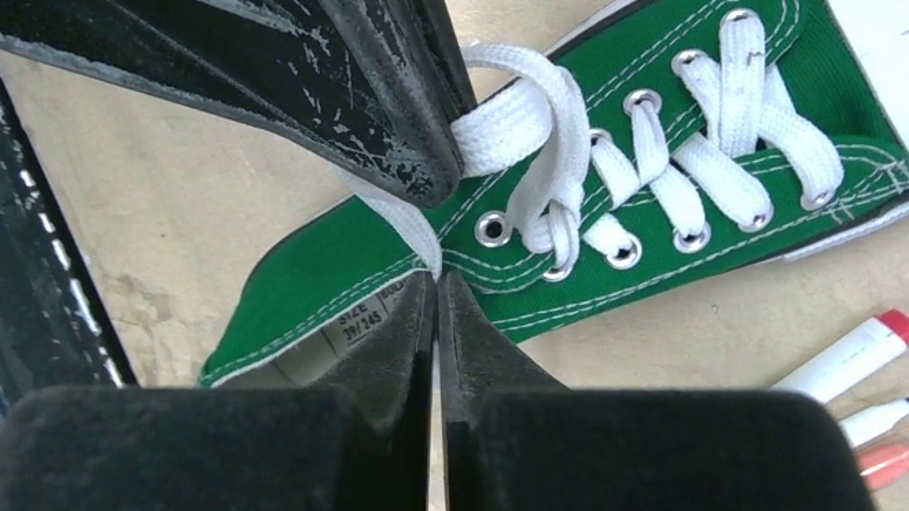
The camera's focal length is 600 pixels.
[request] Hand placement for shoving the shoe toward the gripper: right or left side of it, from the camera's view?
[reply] Right.
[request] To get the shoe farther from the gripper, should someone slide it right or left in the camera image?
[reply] Right.
